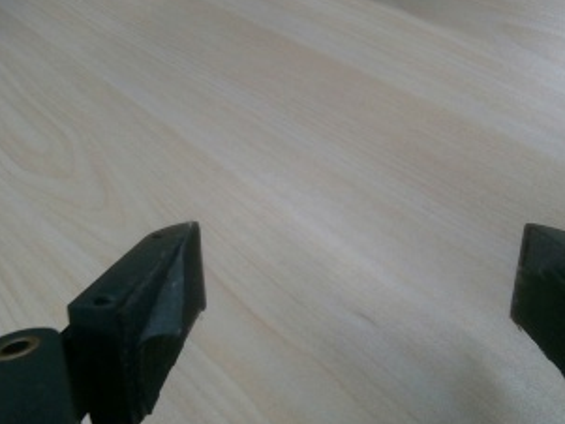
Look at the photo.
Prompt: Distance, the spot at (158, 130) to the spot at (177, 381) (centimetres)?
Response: 12 cm

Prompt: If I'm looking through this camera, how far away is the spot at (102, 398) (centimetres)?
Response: 7 cm

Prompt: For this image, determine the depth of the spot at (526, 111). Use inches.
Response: 6 in

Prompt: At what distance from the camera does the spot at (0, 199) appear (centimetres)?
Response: 20 cm

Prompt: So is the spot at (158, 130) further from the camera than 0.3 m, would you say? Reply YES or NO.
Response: NO

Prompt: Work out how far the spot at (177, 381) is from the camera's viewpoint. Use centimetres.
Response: 14 cm

